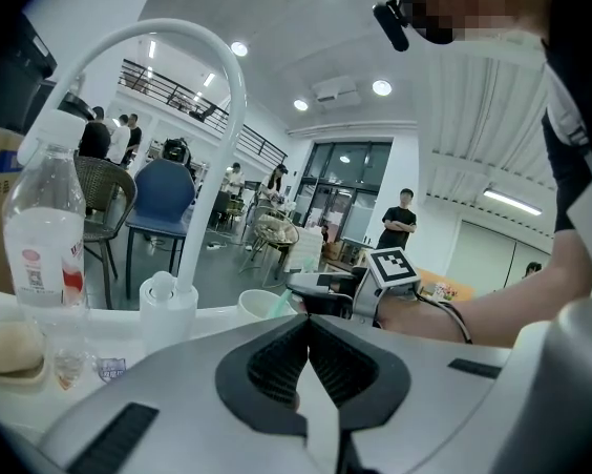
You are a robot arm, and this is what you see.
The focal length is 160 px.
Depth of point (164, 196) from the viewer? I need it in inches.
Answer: 35.7 inches
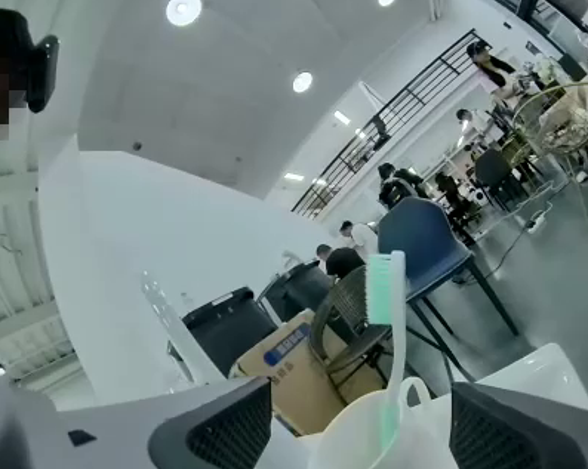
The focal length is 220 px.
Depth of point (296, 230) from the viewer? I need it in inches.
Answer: 153.9 inches
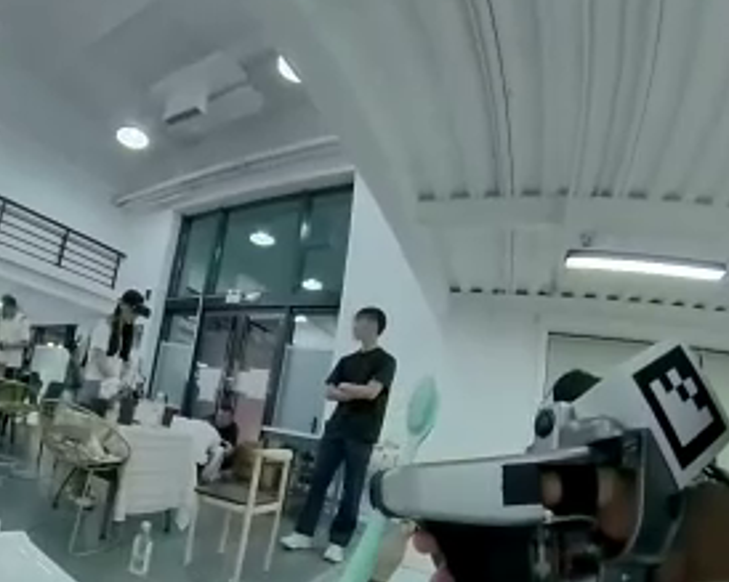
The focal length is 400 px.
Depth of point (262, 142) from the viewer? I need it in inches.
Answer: 243.3 inches
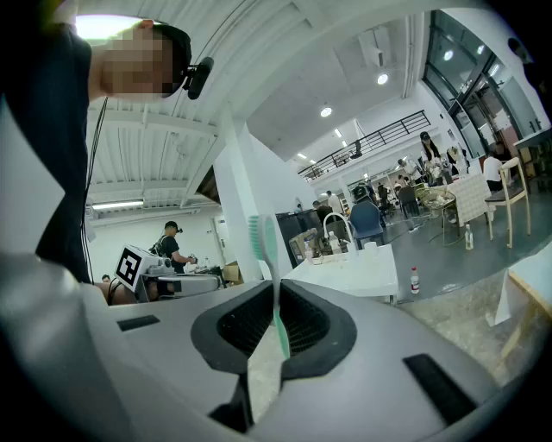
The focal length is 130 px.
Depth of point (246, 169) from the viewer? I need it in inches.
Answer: 49.8 inches
